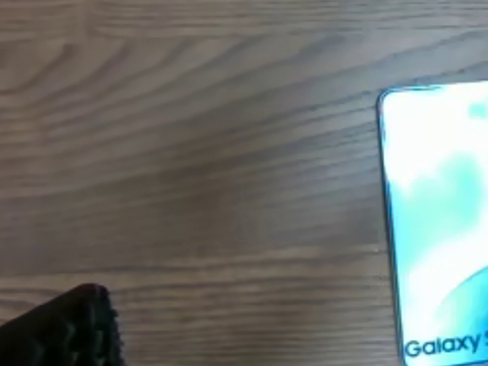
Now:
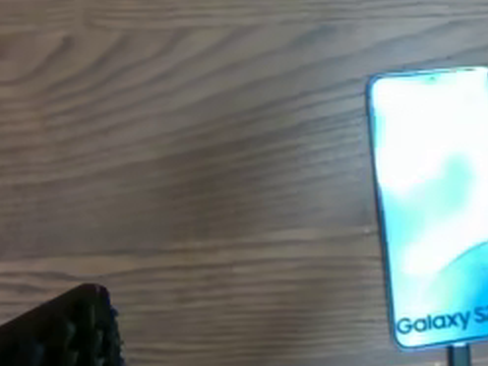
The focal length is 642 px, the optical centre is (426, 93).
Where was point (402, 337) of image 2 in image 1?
[410, 360]
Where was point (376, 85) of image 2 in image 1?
[388, 99]
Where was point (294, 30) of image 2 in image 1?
[302, 40]
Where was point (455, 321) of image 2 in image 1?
[465, 344]
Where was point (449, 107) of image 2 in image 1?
[462, 122]
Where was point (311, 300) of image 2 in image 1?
[317, 320]
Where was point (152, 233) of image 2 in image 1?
[153, 249]
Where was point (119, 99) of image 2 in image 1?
[120, 110]
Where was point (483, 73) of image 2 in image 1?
out of view
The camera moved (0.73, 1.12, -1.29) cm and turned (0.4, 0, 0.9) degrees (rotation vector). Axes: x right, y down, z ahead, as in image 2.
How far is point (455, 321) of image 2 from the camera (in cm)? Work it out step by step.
In image 1: (465, 344)
Lens distortion: small
Without the rotation = (465, 344) rotated by (-0.4, 0, -0.9) degrees = (469, 349)
Disparity in y = 349 − 321 = 28 px
Pixels from centre = 349 − 93 = 256 px
Depth = (focal length × move down − pixels from centre × move ahead) ÷ disparity = (642 × 1.12 − 256 × (-1.29)) ÷ 28 = (719.04 − (-330.24)) ÷ 28 = 1049.28 ÷ 28 = 37.5 cm
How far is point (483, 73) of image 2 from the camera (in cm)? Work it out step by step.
In image 1: out of view, so can't triangulate
Estimated depth ≈ 38.6 cm
